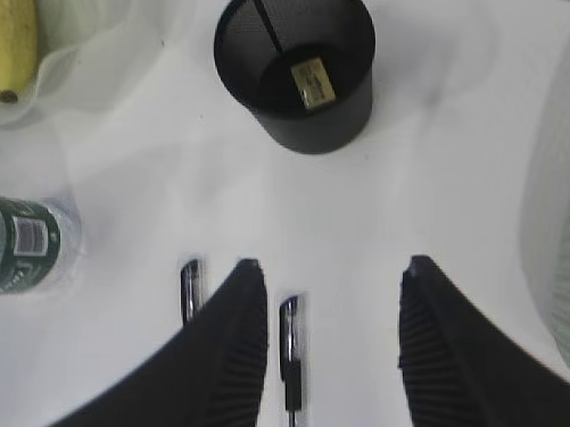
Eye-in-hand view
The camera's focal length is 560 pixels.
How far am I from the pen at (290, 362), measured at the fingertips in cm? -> 24.5 centimetres
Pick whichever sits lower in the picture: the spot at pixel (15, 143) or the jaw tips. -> the jaw tips
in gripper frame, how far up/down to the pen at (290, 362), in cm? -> down 18.4 centimetres
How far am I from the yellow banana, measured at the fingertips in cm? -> 35.5 centimetres
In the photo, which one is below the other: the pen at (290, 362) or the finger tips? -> the pen at (290, 362)
